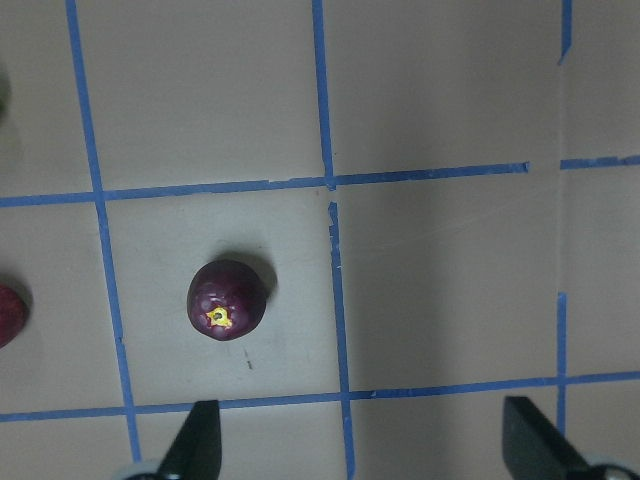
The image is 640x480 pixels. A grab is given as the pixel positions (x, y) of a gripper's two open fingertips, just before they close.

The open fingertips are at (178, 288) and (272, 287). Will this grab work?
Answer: Yes

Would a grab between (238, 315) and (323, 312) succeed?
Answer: No

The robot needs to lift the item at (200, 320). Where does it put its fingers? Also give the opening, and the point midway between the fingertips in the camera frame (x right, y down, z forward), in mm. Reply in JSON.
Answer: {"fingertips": [[188, 273], [266, 324]], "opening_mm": 90, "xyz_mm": [-91, 55, 447]}

